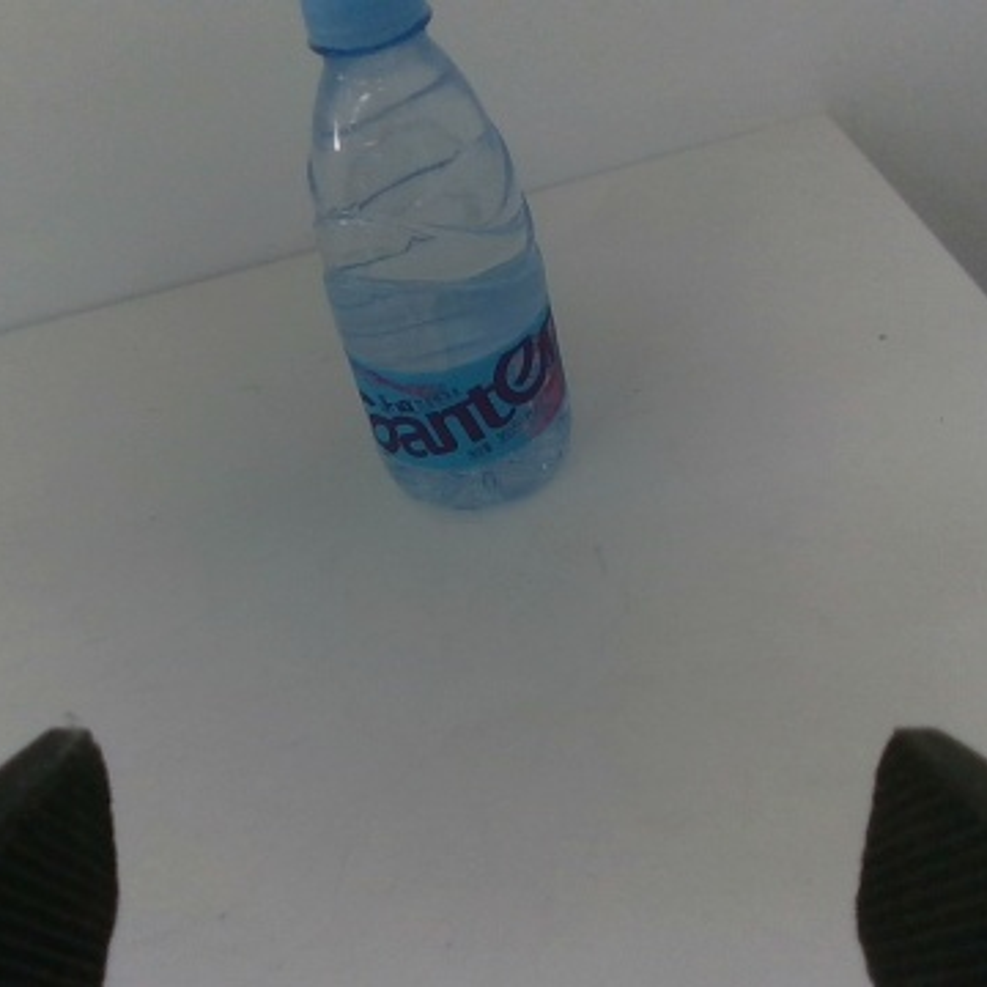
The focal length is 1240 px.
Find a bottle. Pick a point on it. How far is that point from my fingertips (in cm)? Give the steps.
Where the fingertips would meet: at (492, 822), depth ≈ 11.9 cm
Bottle: at (437, 297), depth ≈ 34.3 cm
Forward = object depth − fingertip depth = 34.3 − 11.9 = 22.4 cm
Right of the fingertips ≈ -0.3 cm
Down from the fingertips ≈ -8.5 cm
Total distance = √(forward² + right² + down²) = √(22.4² + (-0.3)² + (-8.5)²) = 24.0 cm
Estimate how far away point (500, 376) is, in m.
0.36
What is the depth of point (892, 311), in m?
0.43
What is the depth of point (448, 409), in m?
0.36
